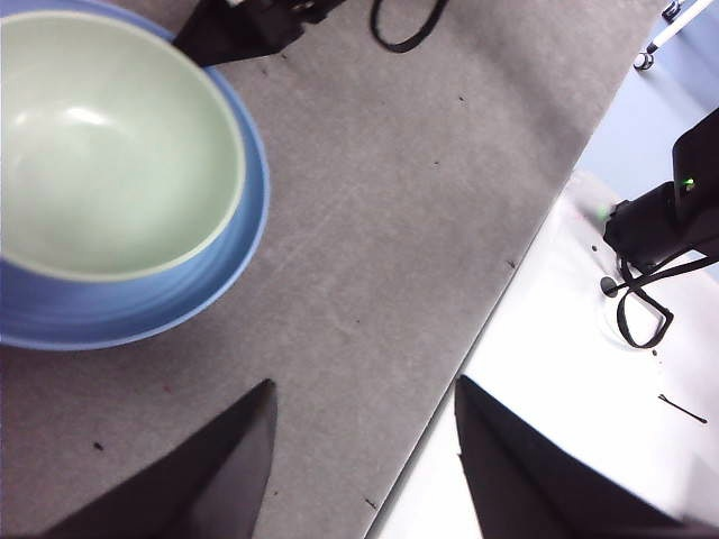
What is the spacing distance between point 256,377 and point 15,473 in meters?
0.127

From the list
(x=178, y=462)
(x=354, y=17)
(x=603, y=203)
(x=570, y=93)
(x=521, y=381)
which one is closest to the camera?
(x=178, y=462)

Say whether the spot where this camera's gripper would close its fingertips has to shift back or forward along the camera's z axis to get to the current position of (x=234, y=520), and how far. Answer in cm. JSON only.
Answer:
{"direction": "back", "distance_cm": 3.0}

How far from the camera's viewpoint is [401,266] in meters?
0.384

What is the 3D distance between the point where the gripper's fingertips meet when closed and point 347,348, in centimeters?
22.3

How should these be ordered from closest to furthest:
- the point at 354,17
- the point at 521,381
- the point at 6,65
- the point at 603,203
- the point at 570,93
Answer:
1. the point at 6,65
2. the point at 521,381
3. the point at 354,17
4. the point at 603,203
5. the point at 570,93

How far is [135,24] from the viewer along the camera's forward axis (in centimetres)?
30.0

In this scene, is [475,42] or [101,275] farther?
[475,42]

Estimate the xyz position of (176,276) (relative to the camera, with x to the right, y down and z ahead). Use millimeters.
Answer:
(-106, 4, 284)

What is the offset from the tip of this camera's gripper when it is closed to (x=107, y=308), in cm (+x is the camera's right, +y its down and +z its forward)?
(-13.5, -1.0, 14.1)

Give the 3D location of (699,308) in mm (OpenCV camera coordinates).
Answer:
(330, 38, 510)

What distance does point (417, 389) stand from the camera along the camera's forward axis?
355mm

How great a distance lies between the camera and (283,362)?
323 millimetres

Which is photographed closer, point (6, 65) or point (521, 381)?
point (6, 65)

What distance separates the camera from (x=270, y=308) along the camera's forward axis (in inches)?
13.05

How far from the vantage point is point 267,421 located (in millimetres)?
111

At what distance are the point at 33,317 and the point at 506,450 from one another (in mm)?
244

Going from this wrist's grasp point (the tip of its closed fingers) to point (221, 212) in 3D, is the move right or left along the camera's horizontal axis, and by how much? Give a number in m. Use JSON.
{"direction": "left", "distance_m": 0.080}

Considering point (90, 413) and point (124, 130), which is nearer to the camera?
point (90, 413)

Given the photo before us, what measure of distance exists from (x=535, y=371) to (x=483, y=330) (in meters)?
0.053

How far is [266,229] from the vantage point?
1.147 feet

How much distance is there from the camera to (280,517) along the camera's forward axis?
0.293 metres

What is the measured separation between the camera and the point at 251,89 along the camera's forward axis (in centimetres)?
37.9

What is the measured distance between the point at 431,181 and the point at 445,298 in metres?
0.102

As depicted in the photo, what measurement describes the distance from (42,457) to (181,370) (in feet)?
0.254

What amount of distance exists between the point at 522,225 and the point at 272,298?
0.238 meters

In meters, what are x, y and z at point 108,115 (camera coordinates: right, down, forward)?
(-0.146, -0.087, 0.289)
